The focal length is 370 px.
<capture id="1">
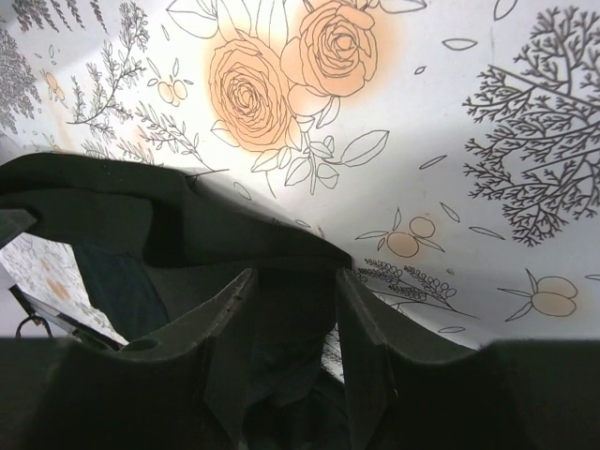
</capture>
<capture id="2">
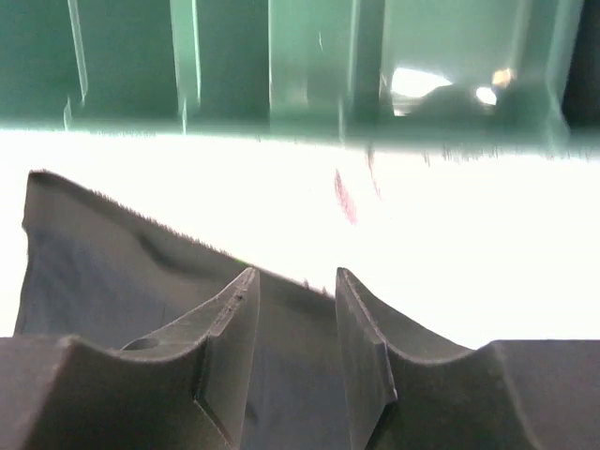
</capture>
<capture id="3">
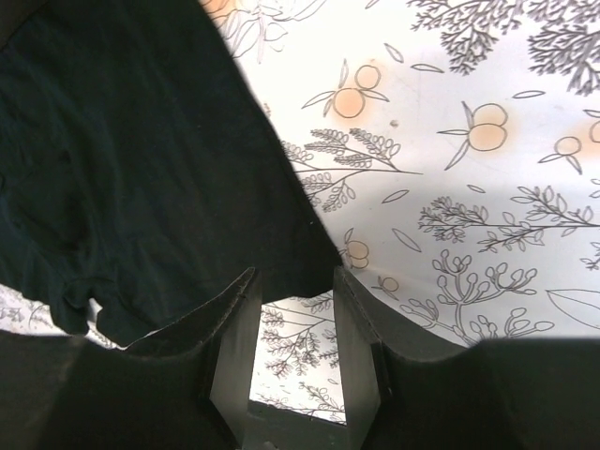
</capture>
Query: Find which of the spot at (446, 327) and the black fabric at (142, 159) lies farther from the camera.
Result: black fabric at (142, 159)
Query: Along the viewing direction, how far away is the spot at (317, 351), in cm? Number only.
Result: 19.5
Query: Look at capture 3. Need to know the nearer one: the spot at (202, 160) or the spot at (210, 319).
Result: spot at (210, 319)
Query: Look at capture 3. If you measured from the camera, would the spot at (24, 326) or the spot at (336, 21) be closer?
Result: spot at (336, 21)
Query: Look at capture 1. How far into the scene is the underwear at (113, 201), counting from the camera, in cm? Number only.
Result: 22.8
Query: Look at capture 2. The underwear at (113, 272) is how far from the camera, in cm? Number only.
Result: 28.6
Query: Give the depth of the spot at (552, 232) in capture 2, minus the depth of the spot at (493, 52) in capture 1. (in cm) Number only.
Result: 9.1
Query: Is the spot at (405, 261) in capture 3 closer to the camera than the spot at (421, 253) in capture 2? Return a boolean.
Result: True
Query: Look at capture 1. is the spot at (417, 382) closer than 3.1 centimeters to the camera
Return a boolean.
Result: False
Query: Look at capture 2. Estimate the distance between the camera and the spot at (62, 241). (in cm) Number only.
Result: 29.6
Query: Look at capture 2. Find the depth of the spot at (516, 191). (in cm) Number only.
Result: 17.6
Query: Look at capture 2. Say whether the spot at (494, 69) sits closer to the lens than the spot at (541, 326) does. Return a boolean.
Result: True
